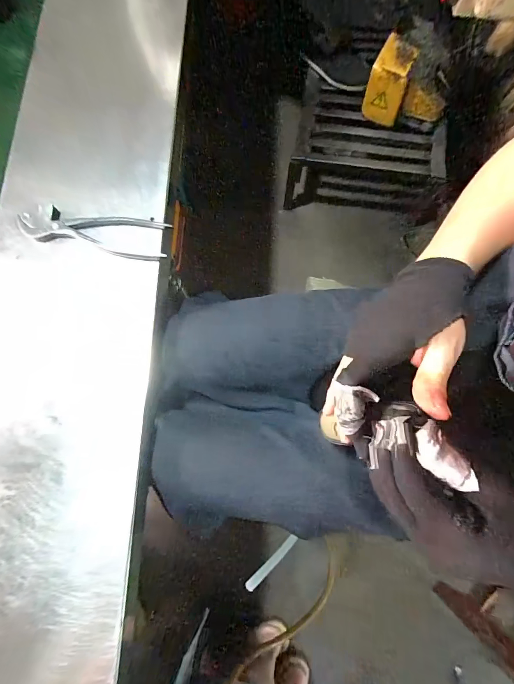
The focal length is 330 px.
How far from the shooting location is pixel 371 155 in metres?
1.003

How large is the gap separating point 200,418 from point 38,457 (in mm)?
182

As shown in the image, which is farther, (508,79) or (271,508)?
(508,79)

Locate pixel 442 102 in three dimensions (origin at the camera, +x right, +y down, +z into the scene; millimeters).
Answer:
(546, -707, 958)

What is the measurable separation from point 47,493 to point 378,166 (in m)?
1.132

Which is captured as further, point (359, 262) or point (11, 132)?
point (359, 262)

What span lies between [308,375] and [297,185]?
90.5 cm

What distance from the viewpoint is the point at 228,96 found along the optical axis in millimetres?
1014

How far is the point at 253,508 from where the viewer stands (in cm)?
39.2

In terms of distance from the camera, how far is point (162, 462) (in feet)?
1.287

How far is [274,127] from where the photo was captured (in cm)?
106.9

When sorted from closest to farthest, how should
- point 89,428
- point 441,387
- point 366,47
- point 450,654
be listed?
point 441,387, point 89,428, point 450,654, point 366,47

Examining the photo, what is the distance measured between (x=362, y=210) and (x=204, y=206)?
0.582m

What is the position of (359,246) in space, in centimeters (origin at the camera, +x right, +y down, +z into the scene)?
(39.5, -36.8, 125.4)

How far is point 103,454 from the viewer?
0.376 m

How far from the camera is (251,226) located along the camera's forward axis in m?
1.243

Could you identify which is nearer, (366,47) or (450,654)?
(450,654)

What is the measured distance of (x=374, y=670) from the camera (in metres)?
0.912

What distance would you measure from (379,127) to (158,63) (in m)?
0.664

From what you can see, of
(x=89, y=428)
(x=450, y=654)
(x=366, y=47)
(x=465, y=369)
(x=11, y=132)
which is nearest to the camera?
(x=465, y=369)

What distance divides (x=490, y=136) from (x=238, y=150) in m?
0.806

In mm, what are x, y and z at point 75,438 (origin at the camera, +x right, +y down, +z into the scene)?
(-207, 111, 372)

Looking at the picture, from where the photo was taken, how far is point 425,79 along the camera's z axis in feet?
3.011
